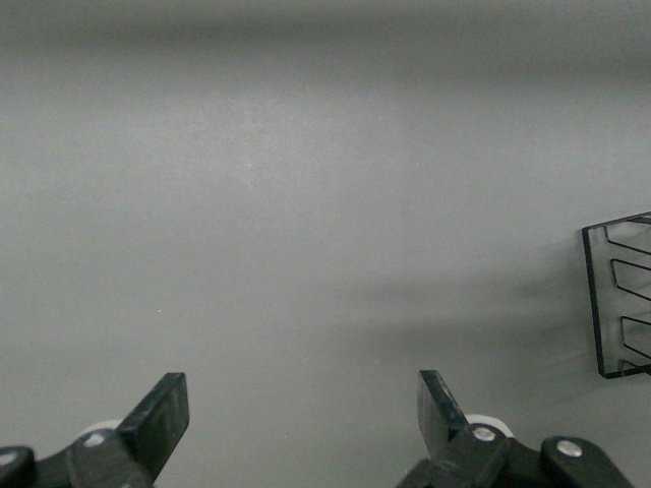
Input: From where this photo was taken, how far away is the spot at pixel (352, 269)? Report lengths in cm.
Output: roughly 56.5 cm
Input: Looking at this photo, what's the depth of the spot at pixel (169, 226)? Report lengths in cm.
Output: roughly 56.1 cm
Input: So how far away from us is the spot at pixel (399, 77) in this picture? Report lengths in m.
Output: roughly 0.531 m
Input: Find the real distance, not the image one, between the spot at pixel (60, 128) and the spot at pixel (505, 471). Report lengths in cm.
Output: roughly 65.3 cm
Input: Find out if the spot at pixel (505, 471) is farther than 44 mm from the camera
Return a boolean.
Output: true
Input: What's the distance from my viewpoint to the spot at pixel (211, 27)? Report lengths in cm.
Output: roughly 52.6 cm
